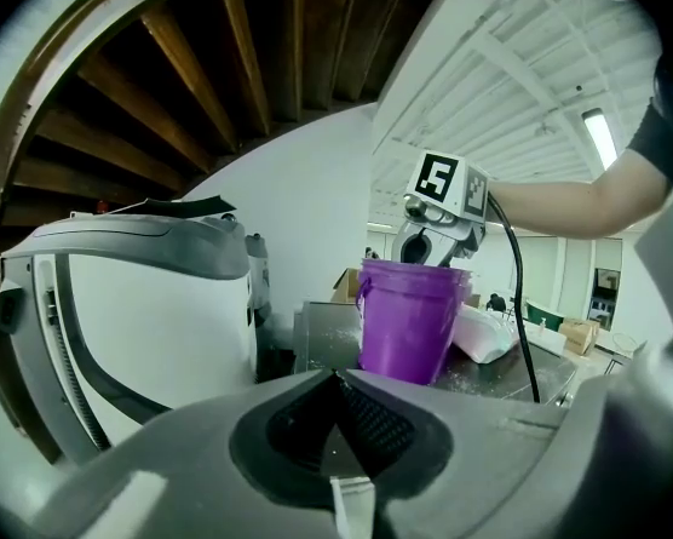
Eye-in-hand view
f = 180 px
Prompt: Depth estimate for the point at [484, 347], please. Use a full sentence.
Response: The camera is separated from the point at [484, 347] by 26.3 cm.

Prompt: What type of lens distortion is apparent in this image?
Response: Strong wide-angle, fisheye-style distortion.

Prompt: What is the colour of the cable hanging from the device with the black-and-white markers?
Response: The cable is black.

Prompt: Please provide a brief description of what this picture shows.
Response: A wide-angle view from a gripper shows a bucket on a table, with a person's arm extended towards a second gripper-like device bearing black-and-white markers above it, in a room with a wooden staircase overhead.

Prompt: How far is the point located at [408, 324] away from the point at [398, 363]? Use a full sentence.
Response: The vector from the point located at [408, 324] to the point at [398, 363] has a length of 5.9 cm.

